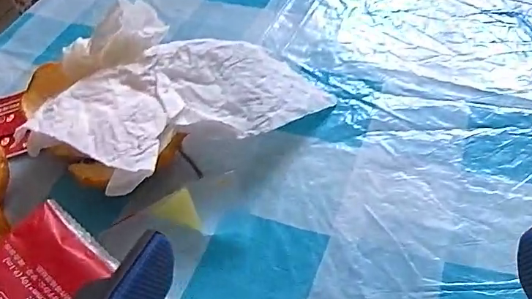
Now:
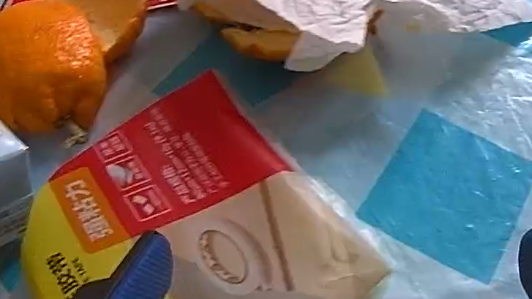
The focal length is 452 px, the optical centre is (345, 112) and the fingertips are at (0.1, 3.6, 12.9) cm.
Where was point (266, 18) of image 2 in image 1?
[89, 157]
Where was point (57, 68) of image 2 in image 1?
out of view
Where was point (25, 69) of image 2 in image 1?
out of view
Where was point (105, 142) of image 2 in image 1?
out of view
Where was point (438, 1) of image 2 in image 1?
[229, 114]
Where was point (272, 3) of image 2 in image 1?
[86, 147]
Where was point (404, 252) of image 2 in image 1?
out of view
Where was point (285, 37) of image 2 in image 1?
[107, 169]
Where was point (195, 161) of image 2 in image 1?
[51, 291]
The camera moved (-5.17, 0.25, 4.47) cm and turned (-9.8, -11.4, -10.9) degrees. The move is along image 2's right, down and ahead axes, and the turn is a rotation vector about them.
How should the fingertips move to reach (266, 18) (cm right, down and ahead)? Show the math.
In image 1: (89, 157)
Lens distortion: too large to triangulate
Estimated depth ≈ 17.3 cm
Right of the camera = (x − centre x) × depth ÷ focal length = (266 − 345) × 17.3 ÷ 452 = -3.0 cm
Down from the camera = (y − centre y) × depth ÷ focal length = (18 − 112) × 17.3 ÷ 452 = -3.6 cm
Offset = (right, down, depth) − fingertips = (-3.0, -3.6, 17.3) − (0.1, 3.6, 12.9) = (-3.1, -7.2, 4.4) cm
Between the fingers? no
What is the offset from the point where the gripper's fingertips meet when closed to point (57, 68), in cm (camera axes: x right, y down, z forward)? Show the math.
In image 1: out of view, so can't triangulate
Estimated depth ≈ 16.5 cm
Right of the camera ≈ -12.4 cm
Down from the camera ≈ -1.9 cm
Offset = (right, down, depth) − fingertips = (-12.4, -1.9, 16.5) − (0.1, 3.6, 12.9) = (-12.5, -5.5, 3.6) cm
Between the fingers? no
